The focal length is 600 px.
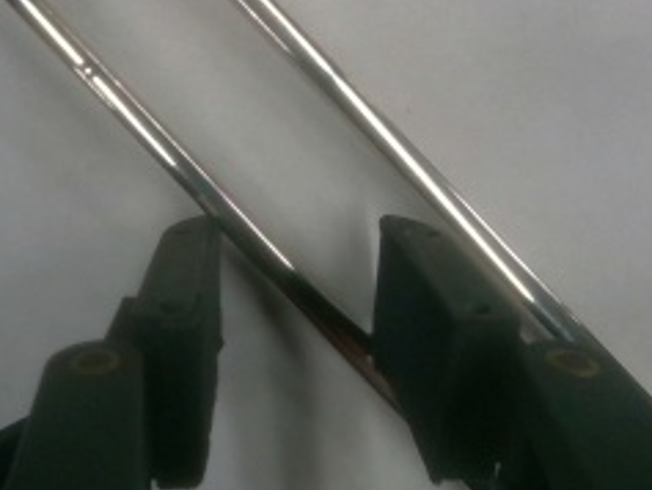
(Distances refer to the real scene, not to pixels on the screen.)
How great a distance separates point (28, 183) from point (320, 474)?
0.077 meters

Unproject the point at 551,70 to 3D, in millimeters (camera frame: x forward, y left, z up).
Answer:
(124, -44, 35)

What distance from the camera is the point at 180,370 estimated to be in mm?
68

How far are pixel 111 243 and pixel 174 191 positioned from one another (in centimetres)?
1.5

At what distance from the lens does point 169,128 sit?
10.5 cm

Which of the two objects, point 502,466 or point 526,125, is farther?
point 526,125

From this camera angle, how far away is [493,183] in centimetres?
12.3

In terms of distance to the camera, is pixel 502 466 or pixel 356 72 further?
pixel 356 72

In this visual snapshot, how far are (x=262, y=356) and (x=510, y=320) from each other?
53 mm

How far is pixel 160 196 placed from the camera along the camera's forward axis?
106 mm

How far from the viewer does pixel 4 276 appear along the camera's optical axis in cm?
9.9

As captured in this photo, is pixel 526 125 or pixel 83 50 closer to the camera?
pixel 83 50

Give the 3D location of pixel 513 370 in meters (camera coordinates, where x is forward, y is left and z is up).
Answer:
(0.072, -0.021, -0.014)

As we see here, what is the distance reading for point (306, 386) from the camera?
4.53 inches

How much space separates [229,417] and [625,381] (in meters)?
0.068

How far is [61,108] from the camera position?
0.100 meters

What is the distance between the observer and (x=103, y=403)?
0.192ft

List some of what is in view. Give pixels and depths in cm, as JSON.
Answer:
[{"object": "chopsticks", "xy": [215, 188], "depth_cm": 10.8}]
